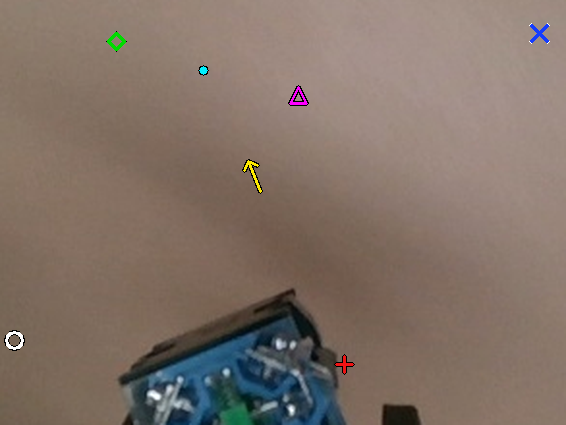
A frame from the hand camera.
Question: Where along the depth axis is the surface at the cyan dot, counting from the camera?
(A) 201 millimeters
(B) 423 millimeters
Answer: (B)

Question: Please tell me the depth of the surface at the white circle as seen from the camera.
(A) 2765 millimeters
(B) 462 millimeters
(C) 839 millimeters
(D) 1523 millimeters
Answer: (B)

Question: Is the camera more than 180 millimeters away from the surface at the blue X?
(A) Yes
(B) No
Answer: (A)

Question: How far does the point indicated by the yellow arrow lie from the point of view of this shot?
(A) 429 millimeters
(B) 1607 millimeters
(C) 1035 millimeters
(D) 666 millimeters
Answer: (A)

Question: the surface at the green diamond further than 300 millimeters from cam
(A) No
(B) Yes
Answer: (B)

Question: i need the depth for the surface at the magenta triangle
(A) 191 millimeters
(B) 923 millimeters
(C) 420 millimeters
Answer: (C)

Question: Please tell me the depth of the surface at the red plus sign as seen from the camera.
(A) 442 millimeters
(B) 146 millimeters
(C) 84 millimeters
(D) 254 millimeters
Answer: (A)

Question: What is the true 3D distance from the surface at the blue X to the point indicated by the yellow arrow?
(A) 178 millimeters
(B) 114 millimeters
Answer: (A)

